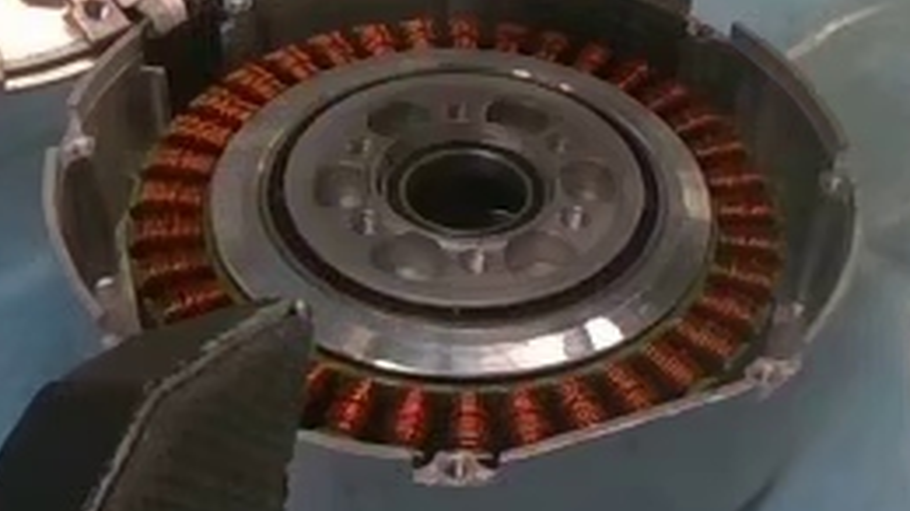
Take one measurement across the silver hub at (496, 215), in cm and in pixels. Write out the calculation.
Physical span ≈ 5.8 cm
Endpoints: (215, 215), (708, 215)
Span in the image = 708 - 215 = 493 px
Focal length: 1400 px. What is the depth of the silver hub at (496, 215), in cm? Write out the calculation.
Depth = focal length * physical span / span in the image = 1400 * 5.8 / 493 = 16.5 cm
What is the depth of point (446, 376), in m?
0.146
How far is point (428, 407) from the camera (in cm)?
14.4
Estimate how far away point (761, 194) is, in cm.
17.7
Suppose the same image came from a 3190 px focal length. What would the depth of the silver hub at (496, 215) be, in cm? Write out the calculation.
Depth = focal length * physical span / span in the image = 3190 * 5.8 / 493 = 37.5 cm
